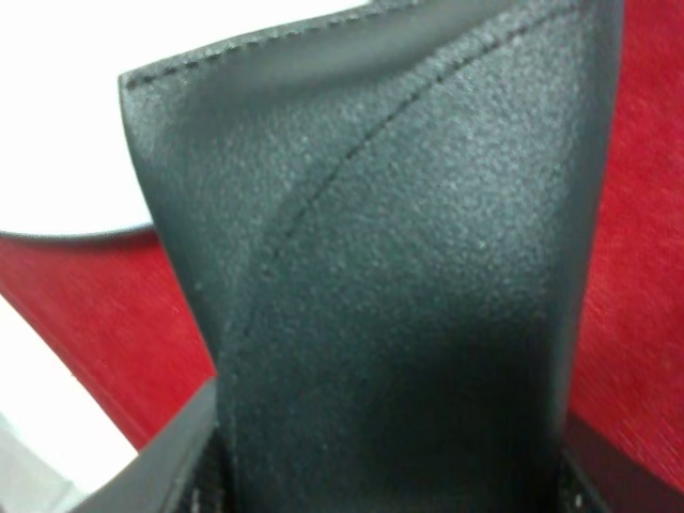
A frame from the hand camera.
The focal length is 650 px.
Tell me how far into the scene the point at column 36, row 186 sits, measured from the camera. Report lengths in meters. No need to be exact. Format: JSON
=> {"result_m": 0.22}
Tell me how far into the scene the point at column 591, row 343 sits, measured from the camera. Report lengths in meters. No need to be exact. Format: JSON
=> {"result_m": 0.21}
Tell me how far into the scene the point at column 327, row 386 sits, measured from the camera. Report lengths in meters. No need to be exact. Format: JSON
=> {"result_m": 0.08}
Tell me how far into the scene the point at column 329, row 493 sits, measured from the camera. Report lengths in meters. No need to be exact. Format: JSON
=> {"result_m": 0.09}
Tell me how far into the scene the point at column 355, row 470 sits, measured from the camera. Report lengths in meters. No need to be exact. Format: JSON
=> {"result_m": 0.08}
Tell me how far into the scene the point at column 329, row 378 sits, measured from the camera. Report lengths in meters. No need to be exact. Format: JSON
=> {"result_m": 0.08}
